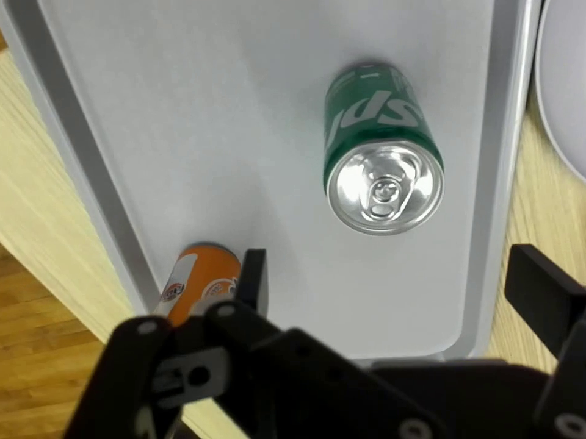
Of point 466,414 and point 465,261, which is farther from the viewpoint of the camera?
point 465,261

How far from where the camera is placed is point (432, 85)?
10.94 inches

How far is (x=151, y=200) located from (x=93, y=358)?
1525mm

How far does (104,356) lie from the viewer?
0.315 ft

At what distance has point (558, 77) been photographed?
0.863 feet

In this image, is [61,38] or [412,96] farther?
[61,38]

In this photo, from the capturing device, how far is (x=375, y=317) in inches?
15.78

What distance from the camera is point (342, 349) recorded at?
0.428 metres

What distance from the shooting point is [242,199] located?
0.337 m

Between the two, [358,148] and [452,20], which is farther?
[452,20]

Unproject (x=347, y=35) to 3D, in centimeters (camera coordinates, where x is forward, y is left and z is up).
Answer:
(26.4, -3.3, 11.0)

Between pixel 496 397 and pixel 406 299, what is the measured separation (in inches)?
12.18

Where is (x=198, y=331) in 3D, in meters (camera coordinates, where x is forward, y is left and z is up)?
(0.113, 0.024, -0.028)

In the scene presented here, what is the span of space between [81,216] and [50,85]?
112 mm

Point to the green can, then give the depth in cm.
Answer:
[380,137], 19.1 cm

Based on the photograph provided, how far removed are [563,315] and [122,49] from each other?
0.898ft

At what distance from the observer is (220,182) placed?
330mm

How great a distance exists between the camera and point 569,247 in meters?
0.345
